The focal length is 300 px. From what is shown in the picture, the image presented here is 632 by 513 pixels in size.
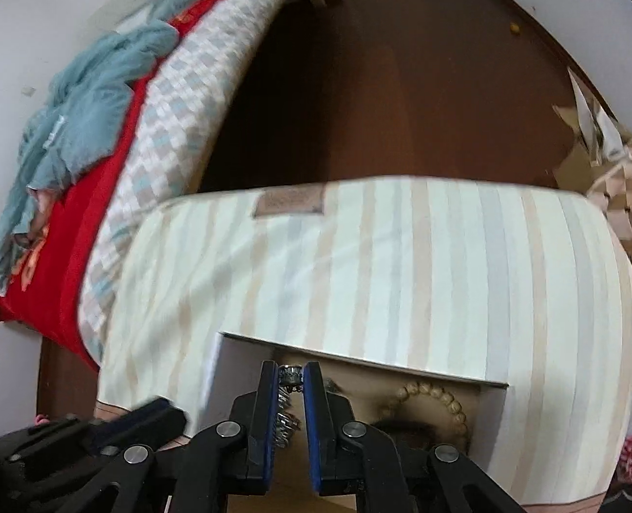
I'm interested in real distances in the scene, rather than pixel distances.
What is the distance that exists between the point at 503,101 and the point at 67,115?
4.273ft

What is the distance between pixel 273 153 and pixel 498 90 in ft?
2.711

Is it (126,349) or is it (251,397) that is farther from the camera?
(126,349)

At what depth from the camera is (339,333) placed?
0.748ft

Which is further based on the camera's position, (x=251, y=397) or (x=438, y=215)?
(x=438, y=215)

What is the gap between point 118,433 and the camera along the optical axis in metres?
0.108

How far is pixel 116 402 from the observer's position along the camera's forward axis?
0.286 m

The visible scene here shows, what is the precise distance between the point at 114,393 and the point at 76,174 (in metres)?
0.498

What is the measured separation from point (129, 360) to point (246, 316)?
178 mm

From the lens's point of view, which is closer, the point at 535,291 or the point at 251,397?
the point at 251,397

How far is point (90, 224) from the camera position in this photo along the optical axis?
0.383 m

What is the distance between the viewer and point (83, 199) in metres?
0.427

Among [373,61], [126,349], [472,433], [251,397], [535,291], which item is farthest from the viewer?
[373,61]

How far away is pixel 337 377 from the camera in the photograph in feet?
0.699

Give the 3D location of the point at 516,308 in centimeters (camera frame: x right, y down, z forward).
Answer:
(14.8, 3.3, 18.1)

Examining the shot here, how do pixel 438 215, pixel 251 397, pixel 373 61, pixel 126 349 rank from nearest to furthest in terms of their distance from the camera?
1. pixel 251 397
2. pixel 438 215
3. pixel 126 349
4. pixel 373 61

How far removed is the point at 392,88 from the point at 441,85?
0.172 m

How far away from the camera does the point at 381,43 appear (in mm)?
1052

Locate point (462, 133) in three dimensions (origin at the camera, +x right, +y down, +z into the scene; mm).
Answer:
(431, -372, 758)

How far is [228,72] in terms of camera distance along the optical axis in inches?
21.28

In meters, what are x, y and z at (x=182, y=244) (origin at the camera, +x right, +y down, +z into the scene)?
(-0.158, -0.018, 0.334)

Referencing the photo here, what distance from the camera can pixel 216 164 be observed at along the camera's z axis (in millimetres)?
1083

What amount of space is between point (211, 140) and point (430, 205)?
0.439 m
